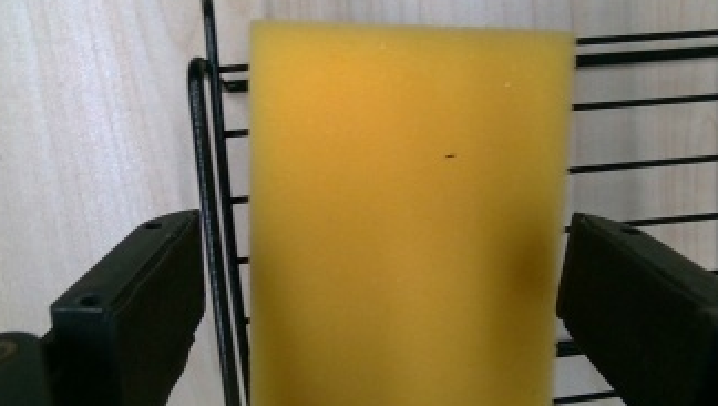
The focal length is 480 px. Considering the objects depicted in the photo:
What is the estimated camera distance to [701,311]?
0.214 ft

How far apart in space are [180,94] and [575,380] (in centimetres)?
17.8

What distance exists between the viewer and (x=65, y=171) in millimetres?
158

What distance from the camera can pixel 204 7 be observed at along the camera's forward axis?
0.516 ft

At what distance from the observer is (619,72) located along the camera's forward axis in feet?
0.577

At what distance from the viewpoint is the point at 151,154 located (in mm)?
161

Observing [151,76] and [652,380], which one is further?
[151,76]

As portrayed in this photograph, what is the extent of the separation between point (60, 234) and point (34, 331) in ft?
0.120

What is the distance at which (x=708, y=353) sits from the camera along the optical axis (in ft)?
0.212

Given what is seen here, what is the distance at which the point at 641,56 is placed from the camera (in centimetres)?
17.6

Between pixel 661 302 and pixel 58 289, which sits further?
pixel 58 289

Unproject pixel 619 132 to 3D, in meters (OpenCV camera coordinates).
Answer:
(0.094, -0.026, 0.178)

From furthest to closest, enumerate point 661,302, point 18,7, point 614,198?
1. point 614,198
2. point 18,7
3. point 661,302

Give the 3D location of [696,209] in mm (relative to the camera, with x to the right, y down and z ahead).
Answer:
(126, 2, 186)

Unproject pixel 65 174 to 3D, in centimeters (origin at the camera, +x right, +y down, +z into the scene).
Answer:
(-10.0, -1.0, 15.8)

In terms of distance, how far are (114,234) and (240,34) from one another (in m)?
0.081

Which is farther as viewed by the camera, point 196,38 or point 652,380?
point 196,38

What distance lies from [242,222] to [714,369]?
0.134 metres

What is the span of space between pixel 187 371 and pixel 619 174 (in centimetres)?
17.2

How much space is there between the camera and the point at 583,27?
172 mm

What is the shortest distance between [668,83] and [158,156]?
0.183 metres

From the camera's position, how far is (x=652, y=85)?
0.178 meters

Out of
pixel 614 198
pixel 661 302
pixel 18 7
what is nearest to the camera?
pixel 661 302
